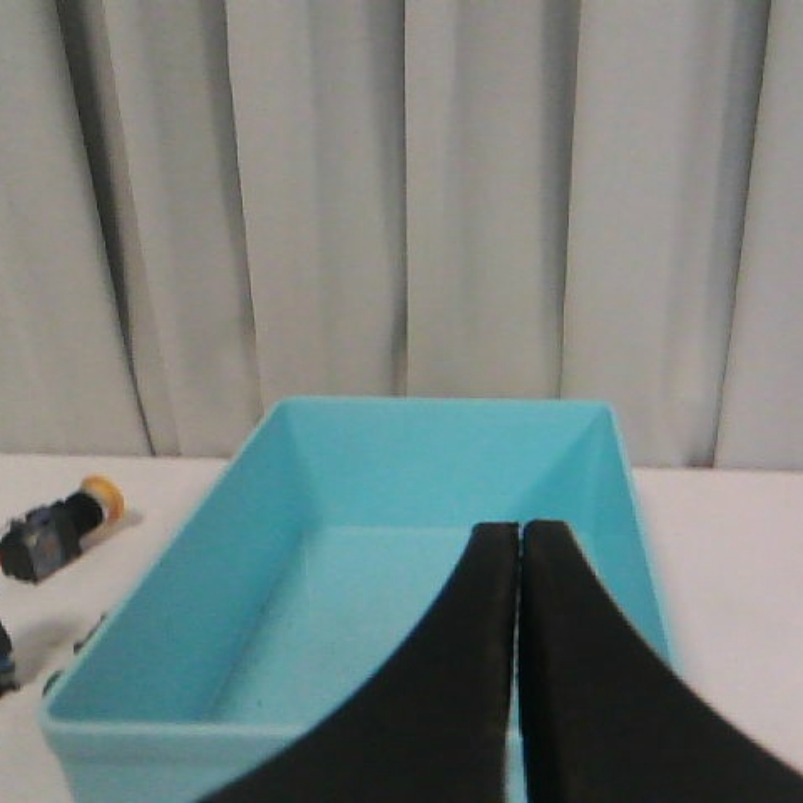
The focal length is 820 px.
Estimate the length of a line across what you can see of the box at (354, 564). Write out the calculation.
Real size ≈ 28.6 cm
Endpoints: (89, 645), (629, 482)
Size in pixels = √((629 - 89)² + (645 - 482)²) = 564 px
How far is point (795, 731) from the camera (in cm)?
43.0
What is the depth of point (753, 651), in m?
0.488
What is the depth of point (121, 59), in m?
0.575
